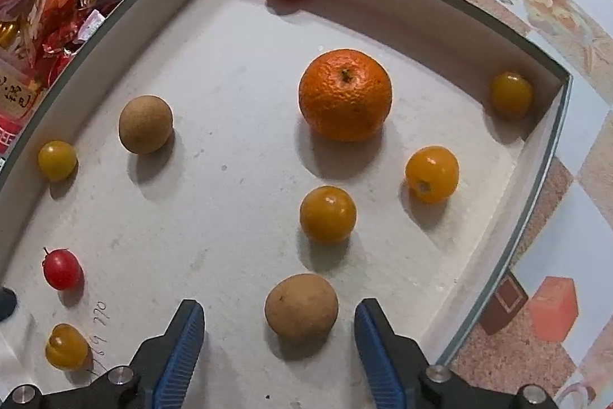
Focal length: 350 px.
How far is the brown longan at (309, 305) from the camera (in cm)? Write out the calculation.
True size ≈ 2.6 cm
Edge pixels: (273, 332), (333, 289)
Apparent size = √((333 − 273)² + (332 − 289)²) = 74 px
Depth = focal length × true size ÷ apparent size = 350 × 2.6 ÷ 74 = 12.3 cm
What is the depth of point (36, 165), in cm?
15.7
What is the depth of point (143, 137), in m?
0.138
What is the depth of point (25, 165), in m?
0.150
